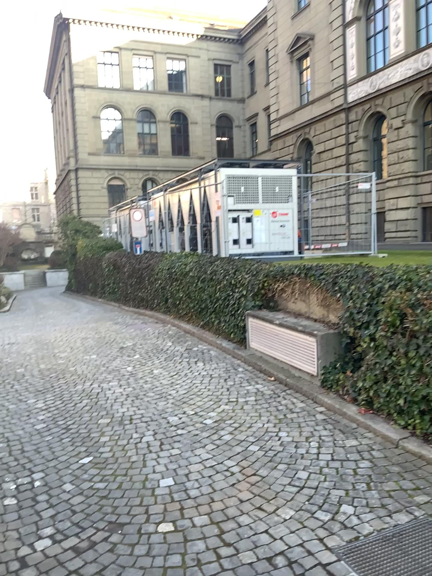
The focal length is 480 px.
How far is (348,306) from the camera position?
4688 millimetres

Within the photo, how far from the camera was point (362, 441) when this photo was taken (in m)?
3.66

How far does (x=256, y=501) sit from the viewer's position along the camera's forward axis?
2959 mm

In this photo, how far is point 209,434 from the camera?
13.1 feet

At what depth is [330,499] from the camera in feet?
9.59

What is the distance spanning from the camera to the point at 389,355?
3.96 metres

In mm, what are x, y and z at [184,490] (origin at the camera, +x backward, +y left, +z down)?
(-3143, 200, 1368)

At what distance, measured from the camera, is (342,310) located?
4.82 m

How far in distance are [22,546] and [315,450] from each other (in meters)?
2.04

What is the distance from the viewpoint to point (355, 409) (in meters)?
4.22

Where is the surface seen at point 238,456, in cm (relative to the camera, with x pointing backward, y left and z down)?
(-357, -17, 130)

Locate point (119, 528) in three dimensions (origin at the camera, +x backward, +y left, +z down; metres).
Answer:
(-2.77, 0.55, 1.43)

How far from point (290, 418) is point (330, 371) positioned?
779 millimetres

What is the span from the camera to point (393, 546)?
8.13ft
